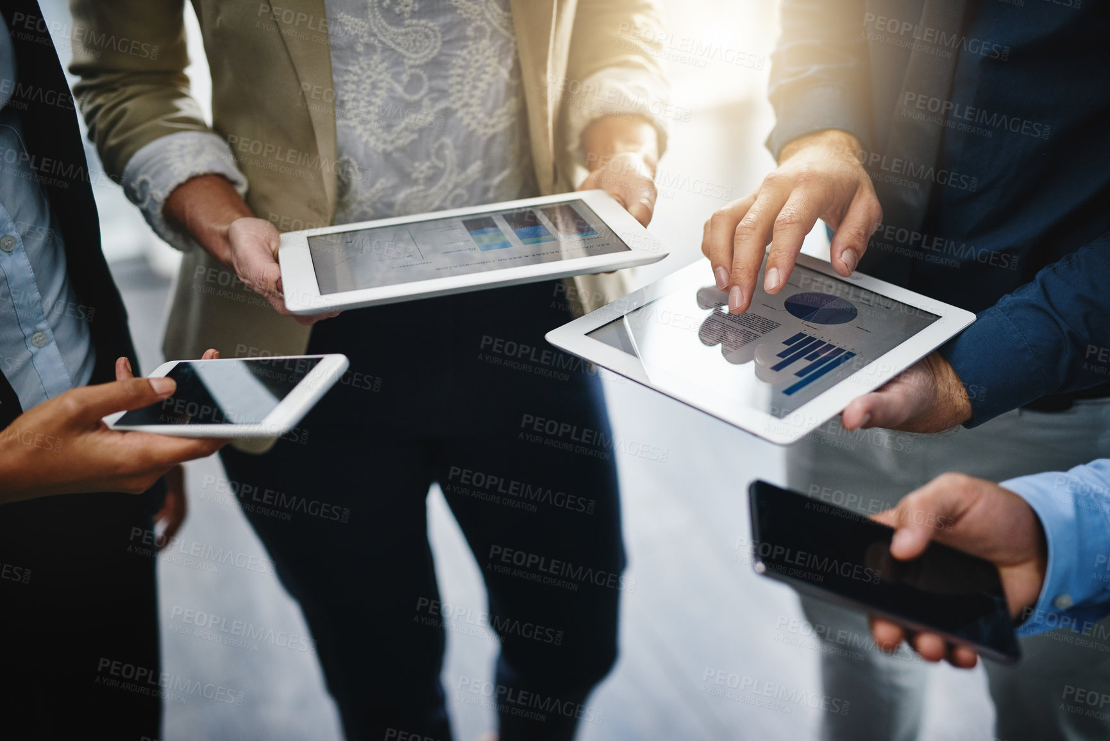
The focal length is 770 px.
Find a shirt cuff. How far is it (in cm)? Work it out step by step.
Location: (174, 172)
Edges: (138, 206), (222, 139)
Size in pixels = √((222 - 138)² + (206 - 139)²) = 107 px
Physical size ≈ 8.0 cm
Distance = focal length · physical size / size in pixels = 770 · 8.0 / 107 = 57.6 cm
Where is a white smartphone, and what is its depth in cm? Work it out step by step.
Location: (235, 397)
Edges: (104, 421), (342, 374)
Size in pixels = √((342 - 104)² + (421 - 374)²) = 243 px
Physical size ≈ 14.8 cm
Distance = focal length · physical size / size in pixels = 770 · 14.8 / 243 = 46.9 cm
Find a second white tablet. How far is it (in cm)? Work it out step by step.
Location: (764, 344)
Edges: (554, 344), (973, 318)
Size in pixels = √((973 - 554)² + (344 - 318)²) = 420 px
Physical size ≈ 26.7 cm
Distance = focal length · physical size / size in pixels = 770 · 26.7 / 420 = 49.0 cm
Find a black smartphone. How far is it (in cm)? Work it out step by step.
Location: (877, 575)
Edges: (753, 517), (1012, 628)
Size in pixels = √((1012 - 753)² + (628 - 517)²) = 282 px
Physical size ≈ 14.7 cm
Distance = focal length · physical size / size in pixels = 770 · 14.7 / 282 = 40.1 cm
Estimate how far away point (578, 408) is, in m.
0.67
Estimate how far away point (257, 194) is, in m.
0.61
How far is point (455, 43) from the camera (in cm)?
56.5
